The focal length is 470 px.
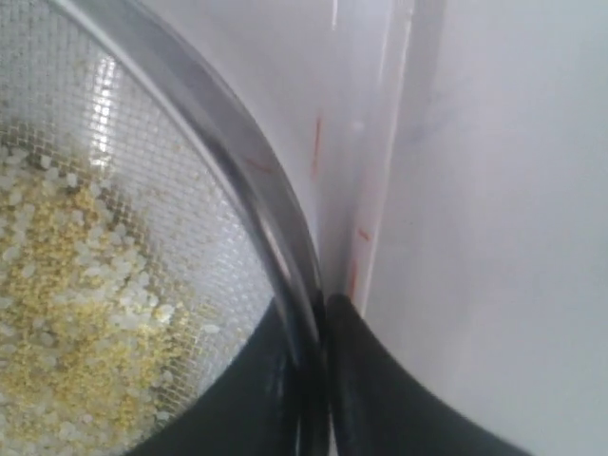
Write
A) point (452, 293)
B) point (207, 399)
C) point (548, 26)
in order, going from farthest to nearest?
1. point (452, 293)
2. point (548, 26)
3. point (207, 399)

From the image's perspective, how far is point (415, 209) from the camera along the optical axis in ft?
0.398

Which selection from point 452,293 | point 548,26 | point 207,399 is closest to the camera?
point 207,399

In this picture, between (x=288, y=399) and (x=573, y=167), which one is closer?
(x=288, y=399)

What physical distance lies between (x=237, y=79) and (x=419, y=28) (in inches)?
1.78

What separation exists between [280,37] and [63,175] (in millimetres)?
66

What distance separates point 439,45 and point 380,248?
5.2 centimetres

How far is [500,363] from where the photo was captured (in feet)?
0.428

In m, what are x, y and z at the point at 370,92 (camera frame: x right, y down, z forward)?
(0.016, -0.028, 0.114)

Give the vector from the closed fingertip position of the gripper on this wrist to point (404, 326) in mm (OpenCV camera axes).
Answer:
(27, -1, 12)

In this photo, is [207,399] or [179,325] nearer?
[207,399]

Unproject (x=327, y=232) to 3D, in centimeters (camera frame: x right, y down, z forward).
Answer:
(0.7, 0.6, 12.7)

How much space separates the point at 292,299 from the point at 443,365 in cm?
7.0

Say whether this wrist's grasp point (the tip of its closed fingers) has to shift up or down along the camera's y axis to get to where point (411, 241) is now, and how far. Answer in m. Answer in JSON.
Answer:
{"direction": "up", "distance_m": 0.025}

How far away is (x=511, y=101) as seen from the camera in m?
0.110

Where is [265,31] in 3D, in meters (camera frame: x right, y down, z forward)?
(-0.009, -0.043, 0.114)

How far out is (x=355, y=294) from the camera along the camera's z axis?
0.428ft

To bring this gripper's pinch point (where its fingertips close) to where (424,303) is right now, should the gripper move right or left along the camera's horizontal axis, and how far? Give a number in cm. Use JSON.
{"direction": "right", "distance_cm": 3.2}

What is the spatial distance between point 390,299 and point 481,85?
60mm

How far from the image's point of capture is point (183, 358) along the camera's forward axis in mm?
134

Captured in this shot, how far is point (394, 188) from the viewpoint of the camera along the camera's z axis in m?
0.120

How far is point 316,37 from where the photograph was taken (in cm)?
11.3

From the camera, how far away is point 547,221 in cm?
11.7

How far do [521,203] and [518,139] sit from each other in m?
0.016

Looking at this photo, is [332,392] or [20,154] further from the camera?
[20,154]

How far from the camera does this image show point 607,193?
11.2 cm

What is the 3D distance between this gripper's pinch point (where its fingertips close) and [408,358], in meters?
0.034
